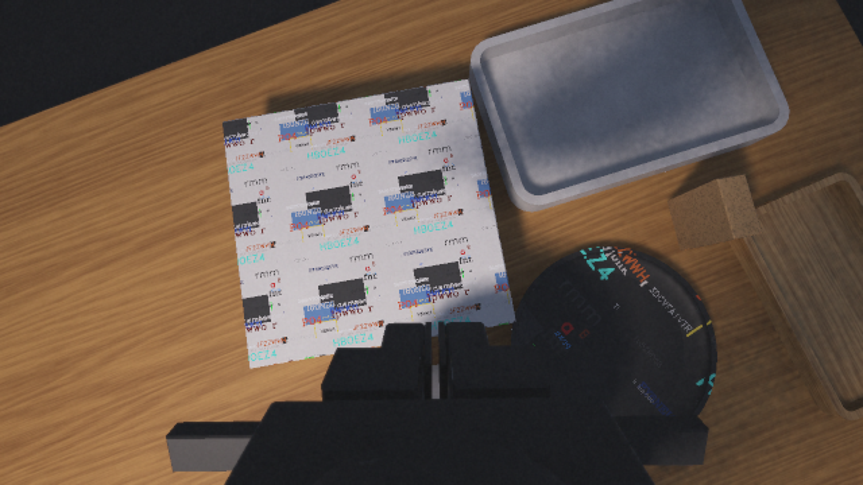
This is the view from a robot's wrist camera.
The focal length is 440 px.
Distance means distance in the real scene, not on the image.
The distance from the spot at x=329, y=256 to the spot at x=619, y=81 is 260 mm.
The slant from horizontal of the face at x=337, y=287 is 0°.
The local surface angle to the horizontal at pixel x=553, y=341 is 0°.
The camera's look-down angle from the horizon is 82°.
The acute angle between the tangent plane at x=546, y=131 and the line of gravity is 90°.
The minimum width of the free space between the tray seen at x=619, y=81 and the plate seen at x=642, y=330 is 39 mm.
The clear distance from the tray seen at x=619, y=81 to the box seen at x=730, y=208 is 22 mm.
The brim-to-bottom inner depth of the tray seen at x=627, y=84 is 18 mm.
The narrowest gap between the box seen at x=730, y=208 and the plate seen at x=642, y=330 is 19 mm.
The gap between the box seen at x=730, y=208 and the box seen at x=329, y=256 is 140 mm.
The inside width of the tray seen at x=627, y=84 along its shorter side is 120 mm.
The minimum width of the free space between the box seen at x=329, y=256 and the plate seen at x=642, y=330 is 6 mm.
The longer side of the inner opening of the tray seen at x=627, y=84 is 196 mm.
